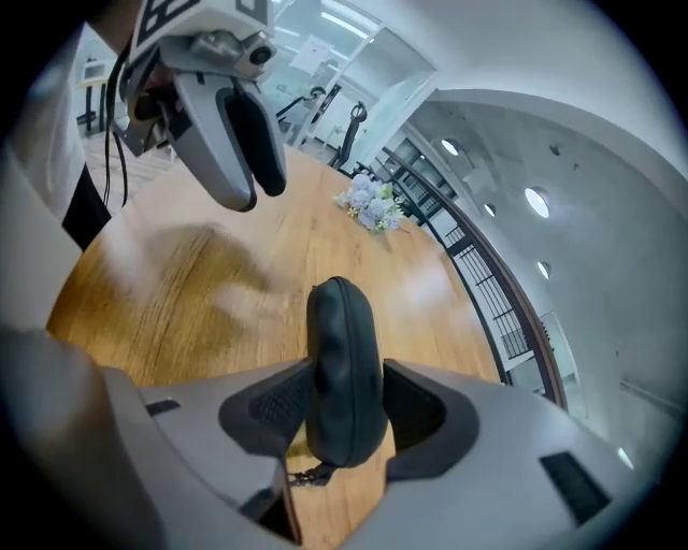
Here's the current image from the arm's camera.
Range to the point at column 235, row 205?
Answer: 8.0 centimeters
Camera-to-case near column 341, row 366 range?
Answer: 10.9 centimeters
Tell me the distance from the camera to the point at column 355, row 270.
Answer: 26.6 centimeters
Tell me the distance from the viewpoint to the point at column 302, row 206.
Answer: 28.1 centimeters
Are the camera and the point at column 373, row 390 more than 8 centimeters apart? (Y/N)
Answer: Y
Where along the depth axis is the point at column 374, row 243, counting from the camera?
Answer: 35.8 centimeters
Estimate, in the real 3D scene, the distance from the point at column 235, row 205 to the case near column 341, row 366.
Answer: 12.6 centimeters
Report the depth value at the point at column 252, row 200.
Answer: 8.6 centimeters
